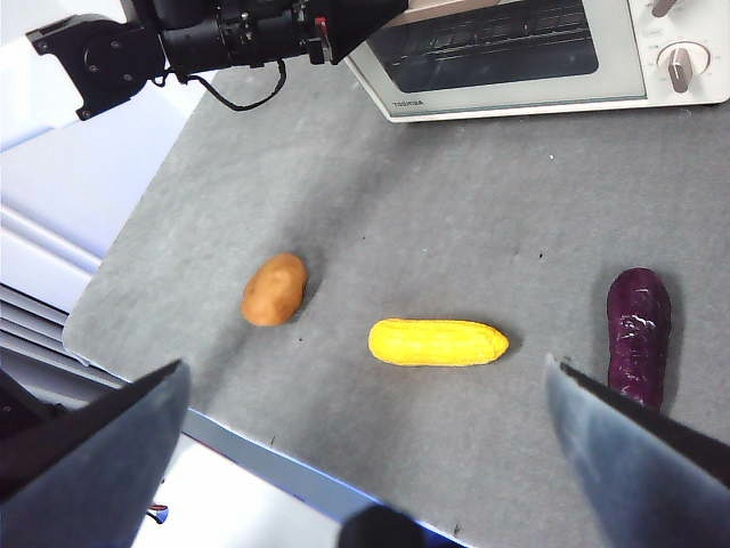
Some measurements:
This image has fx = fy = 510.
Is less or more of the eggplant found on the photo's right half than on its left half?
more
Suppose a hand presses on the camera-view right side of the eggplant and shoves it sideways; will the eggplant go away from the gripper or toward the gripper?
toward the gripper
